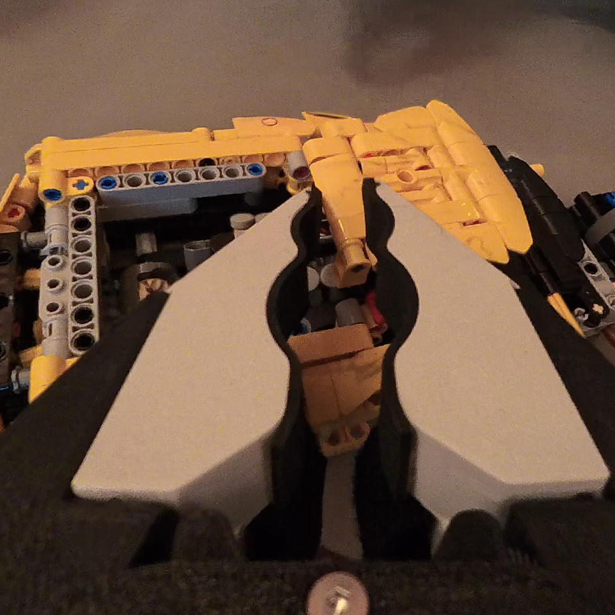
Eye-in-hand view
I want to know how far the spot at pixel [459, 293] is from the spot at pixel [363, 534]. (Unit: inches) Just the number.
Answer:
4.2
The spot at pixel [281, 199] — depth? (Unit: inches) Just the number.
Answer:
7.4
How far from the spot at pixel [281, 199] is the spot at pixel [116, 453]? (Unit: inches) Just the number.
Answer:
5.1
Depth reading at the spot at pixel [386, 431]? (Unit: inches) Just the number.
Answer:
3.1
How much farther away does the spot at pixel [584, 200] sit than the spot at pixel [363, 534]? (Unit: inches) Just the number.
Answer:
2.0
